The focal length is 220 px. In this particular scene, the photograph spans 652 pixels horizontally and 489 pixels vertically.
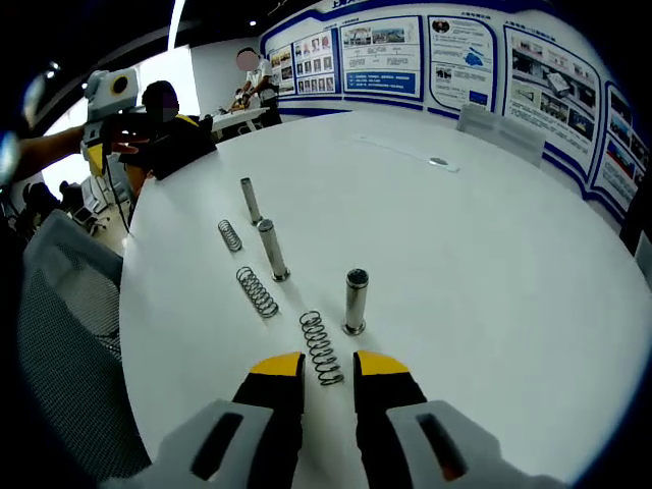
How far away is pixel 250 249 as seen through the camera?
0.22 metres

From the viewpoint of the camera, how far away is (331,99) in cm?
260.9

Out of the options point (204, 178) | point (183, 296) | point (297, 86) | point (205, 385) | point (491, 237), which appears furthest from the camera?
point (297, 86)

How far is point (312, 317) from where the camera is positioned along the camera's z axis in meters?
0.16

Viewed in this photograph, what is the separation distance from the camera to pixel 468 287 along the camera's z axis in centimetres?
16.5

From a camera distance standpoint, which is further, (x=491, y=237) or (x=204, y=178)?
(x=204, y=178)

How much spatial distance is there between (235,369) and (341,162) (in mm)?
371

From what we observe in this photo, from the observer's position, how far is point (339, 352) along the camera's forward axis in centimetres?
13.5

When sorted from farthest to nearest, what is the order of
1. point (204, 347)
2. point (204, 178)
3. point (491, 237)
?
point (204, 178)
point (491, 237)
point (204, 347)

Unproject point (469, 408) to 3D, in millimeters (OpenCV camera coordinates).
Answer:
(93, 105, 92)

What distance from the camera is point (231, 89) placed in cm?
314.9

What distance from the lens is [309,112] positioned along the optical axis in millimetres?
3150

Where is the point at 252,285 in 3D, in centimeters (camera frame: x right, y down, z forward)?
(-6.8, 2.9, 17.8)

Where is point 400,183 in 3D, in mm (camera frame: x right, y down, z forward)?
(110, -106, 310)

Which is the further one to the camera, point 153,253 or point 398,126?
point 398,126

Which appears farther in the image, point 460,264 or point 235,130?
point 235,130

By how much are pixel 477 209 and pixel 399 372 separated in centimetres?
28.5

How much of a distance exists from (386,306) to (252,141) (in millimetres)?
664

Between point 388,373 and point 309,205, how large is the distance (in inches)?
9.08

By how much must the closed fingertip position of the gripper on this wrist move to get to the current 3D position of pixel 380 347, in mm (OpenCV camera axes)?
(31, 5, 11)

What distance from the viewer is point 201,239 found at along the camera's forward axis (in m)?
0.23

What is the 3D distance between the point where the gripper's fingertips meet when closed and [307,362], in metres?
0.02

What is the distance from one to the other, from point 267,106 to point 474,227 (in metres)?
2.71

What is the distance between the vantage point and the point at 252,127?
1.87 metres

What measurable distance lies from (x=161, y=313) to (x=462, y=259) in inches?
12.06

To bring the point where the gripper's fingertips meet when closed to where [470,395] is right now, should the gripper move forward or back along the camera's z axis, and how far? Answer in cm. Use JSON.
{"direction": "back", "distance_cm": 2.7}

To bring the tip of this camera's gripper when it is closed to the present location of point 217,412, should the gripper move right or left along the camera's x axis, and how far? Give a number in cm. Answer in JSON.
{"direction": "left", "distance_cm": 4.2}
